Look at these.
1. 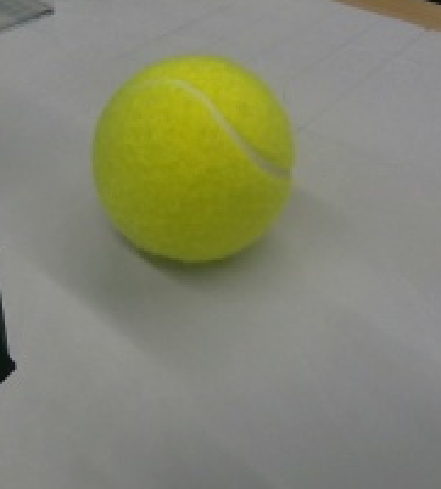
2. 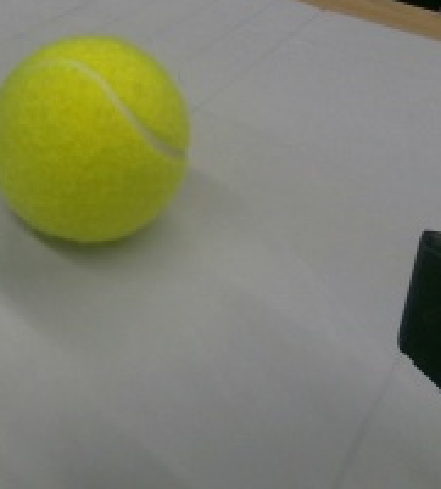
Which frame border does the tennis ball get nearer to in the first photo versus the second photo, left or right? Right
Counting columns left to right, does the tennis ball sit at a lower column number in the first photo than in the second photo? No
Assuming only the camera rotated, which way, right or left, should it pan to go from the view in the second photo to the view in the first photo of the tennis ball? Left
